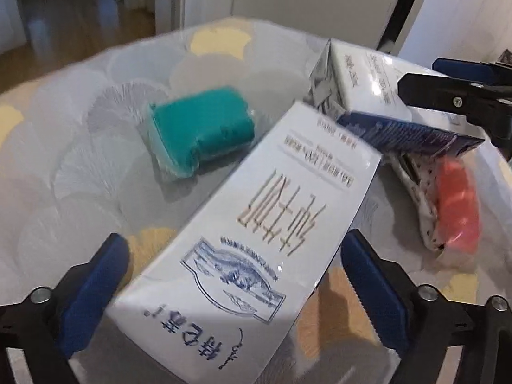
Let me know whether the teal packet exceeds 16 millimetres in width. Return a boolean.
true
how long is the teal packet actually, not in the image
56 millimetres
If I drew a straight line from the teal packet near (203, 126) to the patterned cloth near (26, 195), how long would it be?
108 millimetres
